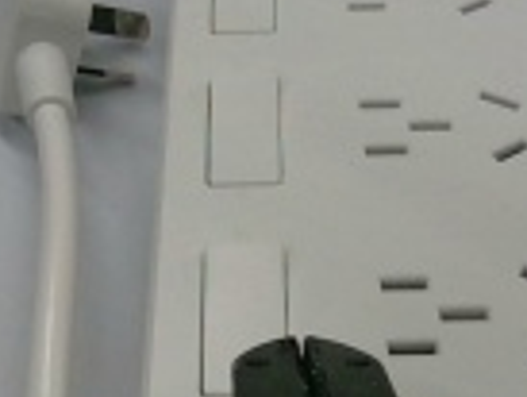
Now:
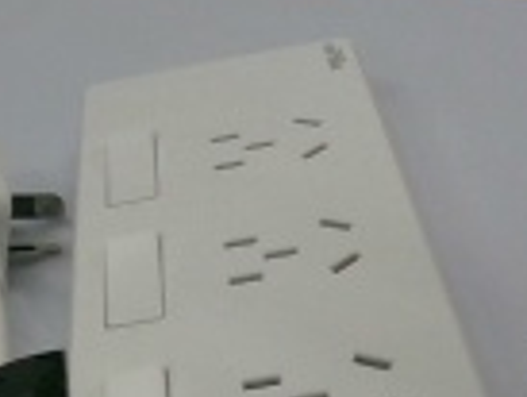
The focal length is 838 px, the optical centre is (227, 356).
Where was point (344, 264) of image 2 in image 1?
[510, 151]
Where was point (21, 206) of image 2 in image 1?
[100, 17]
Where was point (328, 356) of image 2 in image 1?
[490, 264]
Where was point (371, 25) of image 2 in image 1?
out of view
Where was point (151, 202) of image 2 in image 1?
[268, 36]
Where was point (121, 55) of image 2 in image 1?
out of view
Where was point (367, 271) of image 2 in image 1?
out of view
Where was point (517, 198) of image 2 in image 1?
out of view
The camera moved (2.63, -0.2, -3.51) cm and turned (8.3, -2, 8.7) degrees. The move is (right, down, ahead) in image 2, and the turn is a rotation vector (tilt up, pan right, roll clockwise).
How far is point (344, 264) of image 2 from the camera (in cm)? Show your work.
Same point in image 1: (510, 151)
Lens distortion: small
Corrected for the turn = (510, 151) rotated by (-8.3, 2, -8.7) degrees = (510, 232)
Disparity in x = 510 − 344 = 166 px
Pixels from centre = 510 − 227 = 283 px
Depth = (focal length × move right − pixels from centre × move ahead) / disparity = (838 × 2.63 − 283 × (-3.51)) / 166 = (2203.94 − (-993.33)) / 166 = 3197.27 / 166 = 19.3 cm
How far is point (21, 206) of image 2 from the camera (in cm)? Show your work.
Same point in image 1: (100, 17)
Lens distortion: small
Corrected for the turn = (100, 17) rotated by (-8.3, 2, -8.7) degrees = (96, 172)
Disparity in x = 96 − 21 = 75 px
Pixels from centre = 96 − 227 = -131 px
Depth = (focal length × move right − pixels from centre × move ahead) / disparity = (838 × 2.63 − (-131) × (-3.51)) / 75 = (2203.94 − 459.81) / 75 = 1744.13 / 75 = 23.3 cm
